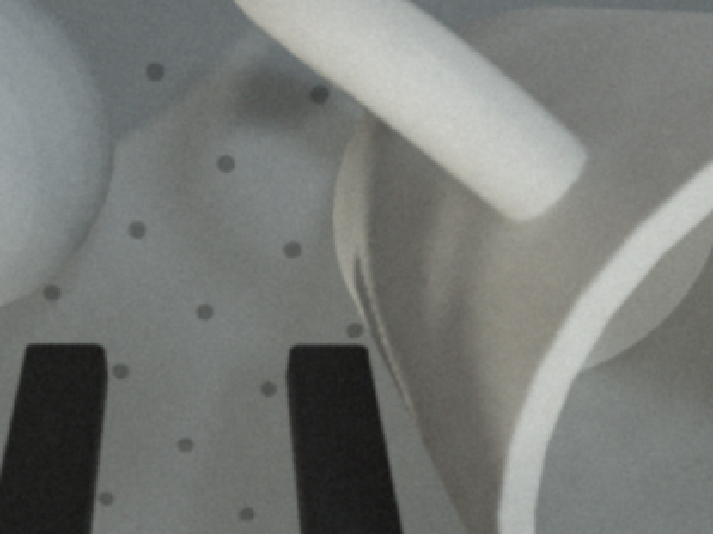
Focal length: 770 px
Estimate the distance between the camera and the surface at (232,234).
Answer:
153 millimetres
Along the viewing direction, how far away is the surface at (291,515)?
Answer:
177 millimetres
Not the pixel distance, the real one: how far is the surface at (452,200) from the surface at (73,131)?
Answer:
52 millimetres
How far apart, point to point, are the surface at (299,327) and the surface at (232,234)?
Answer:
25 millimetres
